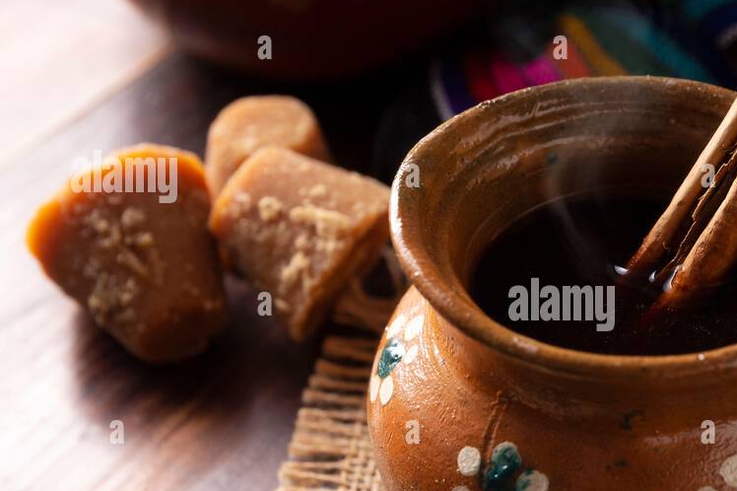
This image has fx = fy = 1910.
camera to pixel x=426, y=345 distance pls -> 37.0 cm
In this picture, how far from the camera is the brown sugar chunk at x=138, y=250? -> 45.7 cm
From the camera's viewpoint, is the black coffee at x=598, y=290 closer in than the terracotta pot rim at x=588, y=361? -> No
Which of pixel x=631, y=98 and pixel x=76, y=219 is at the front, depth-wise? -> Pixel x=631, y=98
Estimate depth: the clay pot at x=654, y=421. -> 34.6 cm
What's the range from the camera to pixel x=529, y=449? -> 35.2 cm
What's the 3D distance the black coffee at x=598, y=290 to the terracotta pot rim at x=588, y=361? -> 5.4 cm
